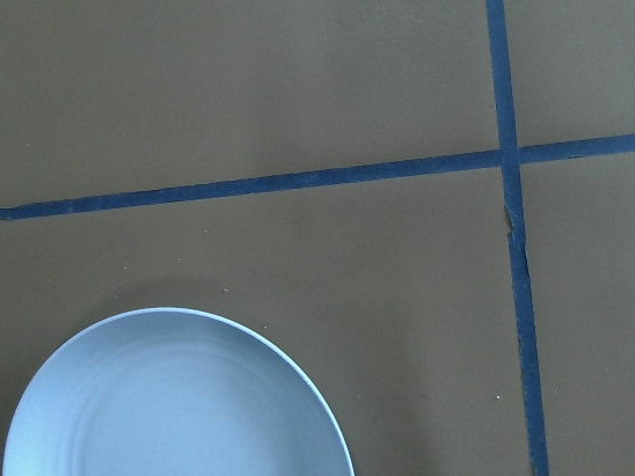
(1) How far from the camera would you say the spot at pixel <125, 261> is? A rough figure will do.
Solution: Roughly 37cm
(2) Tell me the distance between the camera and the spot at pixel <634, 61>. A rough figure will do.
Solution: Roughly 30cm
(3) Quick one: depth of the spot at pixel <374, 239>? A rough figure will do.
Solution: Roughly 33cm
(4) is the spot at pixel <226, 226> closer than 17cm to the camera
Answer yes or no.
Solution: No
(5) how far the spot at pixel <634, 61> from the spot at pixel <374, 239>
A rough figure will do.
Solution: Roughly 18cm
(6) What's the z-distance of the spot at pixel <197, 41> from the camera? A rough figure will do.
Solution: Roughly 35cm
(7) Range to the spot at pixel <515, 386>? A rough figure will do.
Solution: Roughly 32cm
